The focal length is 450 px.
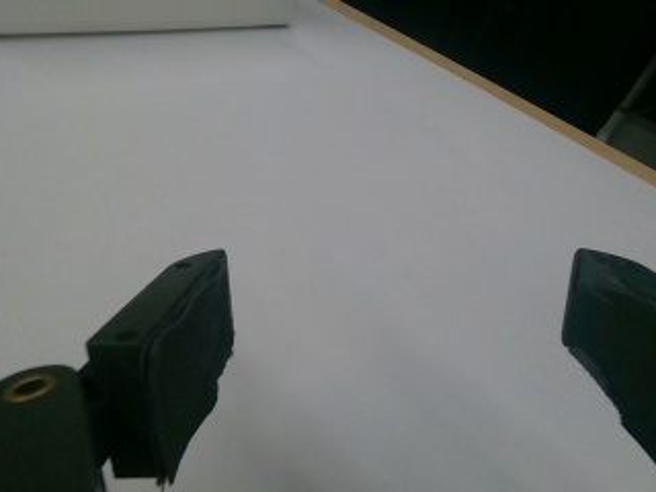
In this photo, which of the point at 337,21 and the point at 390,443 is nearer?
the point at 390,443

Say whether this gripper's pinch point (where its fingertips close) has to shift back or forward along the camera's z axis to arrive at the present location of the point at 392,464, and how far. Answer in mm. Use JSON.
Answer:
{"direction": "forward", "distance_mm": 31}

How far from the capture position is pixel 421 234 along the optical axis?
0.768ft

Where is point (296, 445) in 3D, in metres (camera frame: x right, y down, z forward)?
(-0.010, 0.063, 0.141)

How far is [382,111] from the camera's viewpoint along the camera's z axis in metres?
0.332

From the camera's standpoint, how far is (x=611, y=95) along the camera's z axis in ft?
4.792

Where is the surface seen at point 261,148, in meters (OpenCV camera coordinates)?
(-0.038, -0.056, 0.261)

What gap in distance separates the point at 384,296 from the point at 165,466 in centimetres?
13.6

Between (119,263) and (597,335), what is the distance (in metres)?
0.165

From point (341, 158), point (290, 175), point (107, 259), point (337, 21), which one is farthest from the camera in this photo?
point (337, 21)

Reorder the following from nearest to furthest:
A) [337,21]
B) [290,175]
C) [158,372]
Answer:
1. [158,372]
2. [290,175]
3. [337,21]

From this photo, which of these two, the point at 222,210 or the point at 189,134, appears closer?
the point at 222,210

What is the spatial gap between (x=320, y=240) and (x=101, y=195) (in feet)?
0.328

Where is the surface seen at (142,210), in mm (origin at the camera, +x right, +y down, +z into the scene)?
(-82, -16, 204)

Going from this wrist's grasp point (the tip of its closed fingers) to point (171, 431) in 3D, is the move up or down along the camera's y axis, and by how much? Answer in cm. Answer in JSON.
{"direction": "down", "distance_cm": 2.3}

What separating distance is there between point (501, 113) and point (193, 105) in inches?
10.23

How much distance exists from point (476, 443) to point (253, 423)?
78mm

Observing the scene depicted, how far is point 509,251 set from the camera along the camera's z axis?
0.240 metres

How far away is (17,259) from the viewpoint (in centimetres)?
17.2

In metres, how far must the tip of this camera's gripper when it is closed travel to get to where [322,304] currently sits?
0.078

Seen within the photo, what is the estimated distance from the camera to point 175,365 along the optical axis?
0.073m

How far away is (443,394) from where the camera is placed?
166 mm

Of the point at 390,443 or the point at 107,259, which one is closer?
the point at 390,443

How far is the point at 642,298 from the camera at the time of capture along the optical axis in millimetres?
73

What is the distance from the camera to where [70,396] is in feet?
0.199

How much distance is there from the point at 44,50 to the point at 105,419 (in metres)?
0.306

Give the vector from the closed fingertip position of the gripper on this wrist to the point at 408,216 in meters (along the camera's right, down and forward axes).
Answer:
(0.028, -0.023, 0.131)
